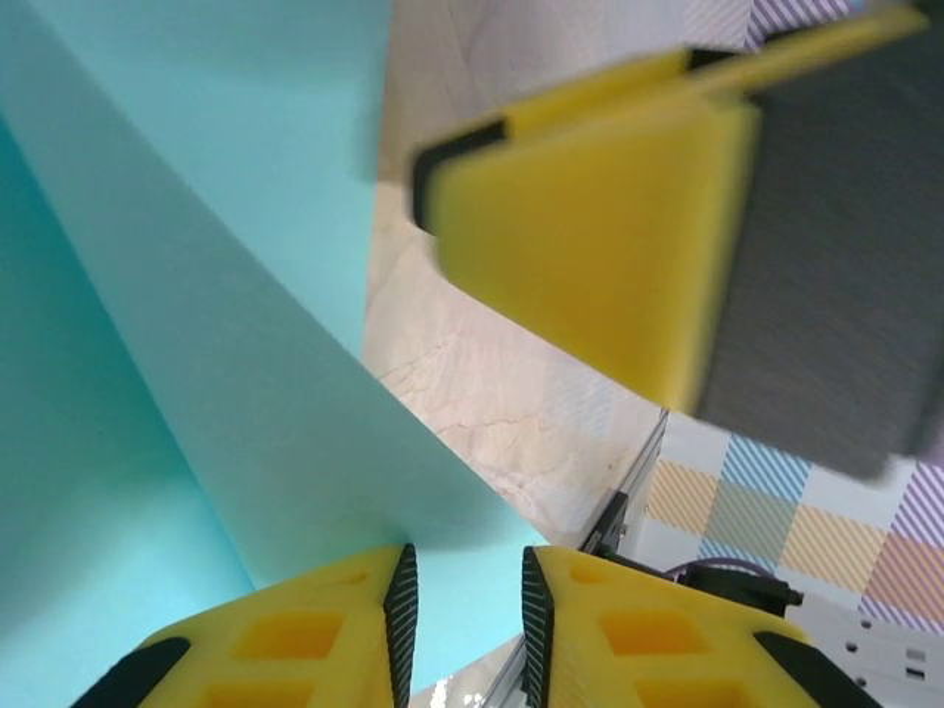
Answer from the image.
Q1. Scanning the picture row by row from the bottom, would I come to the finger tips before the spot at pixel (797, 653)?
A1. no

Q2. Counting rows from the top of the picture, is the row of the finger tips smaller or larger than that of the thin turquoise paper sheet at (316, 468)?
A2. larger

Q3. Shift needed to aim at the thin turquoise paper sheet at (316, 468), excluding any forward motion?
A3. 1.0 inches to the left, 0.6 inches up

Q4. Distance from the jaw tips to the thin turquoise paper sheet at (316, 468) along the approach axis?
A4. about 0.3 inches

